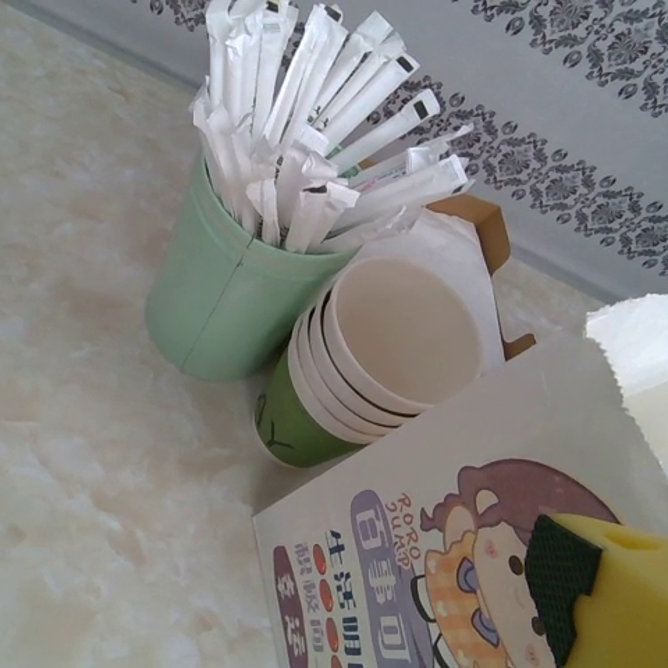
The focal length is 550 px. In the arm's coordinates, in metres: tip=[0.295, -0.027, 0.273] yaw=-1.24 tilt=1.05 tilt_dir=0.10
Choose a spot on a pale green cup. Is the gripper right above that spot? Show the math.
Pale green cup: pixel (228, 295)
Going straight down, the gripper lands at: (85, 629)
Gap right in the image ≈ 0.041 m
Gap up in the image ≈ 0.163 m
Image right, in the arm's axes = (cos(yaw), sin(yaw)) = (cos(-1.24), sin(-1.24)) = (0.325, -0.946)
Image up, in the arm's axes = (-sin(yaw), cos(yaw)) = (0.946, 0.325)
Move = gap right · image right + gap up · image up = 0.041 · (0.325, -0.946) + 0.163 · (0.946, 0.325) = (0.168, 0.014) m
Target = tip + move = (0.295, -0.027) + (0.168, 0.014) = (0.463, -0.013) m
Distance to move = √(0.168² + 0.014²) = 0.169 m
Lined up (within 0.02 m)? 0.169 ≥ 0.02, so no
